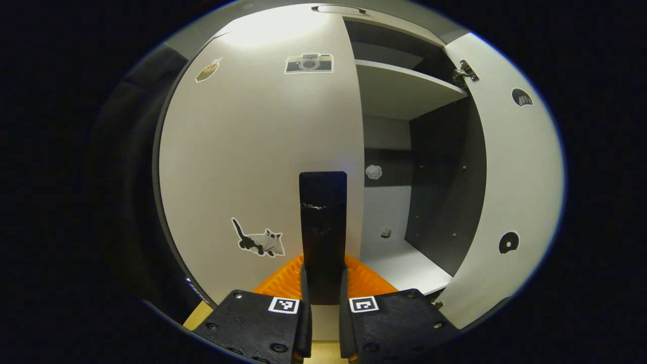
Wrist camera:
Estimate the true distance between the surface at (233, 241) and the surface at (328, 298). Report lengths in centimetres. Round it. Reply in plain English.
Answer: About 11 cm apart.
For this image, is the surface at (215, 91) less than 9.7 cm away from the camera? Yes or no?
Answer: no
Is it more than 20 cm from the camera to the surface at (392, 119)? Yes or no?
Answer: yes
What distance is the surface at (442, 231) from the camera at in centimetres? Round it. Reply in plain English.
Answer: Estimated at 29 cm.
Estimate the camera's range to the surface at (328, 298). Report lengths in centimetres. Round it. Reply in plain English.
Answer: 11 cm from the camera.
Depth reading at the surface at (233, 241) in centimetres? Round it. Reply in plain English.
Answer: It's 14 cm away.
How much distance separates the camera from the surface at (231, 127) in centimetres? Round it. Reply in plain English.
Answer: It's about 13 cm away.
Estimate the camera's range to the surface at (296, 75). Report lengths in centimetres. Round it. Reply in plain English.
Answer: Its depth is about 12 cm.
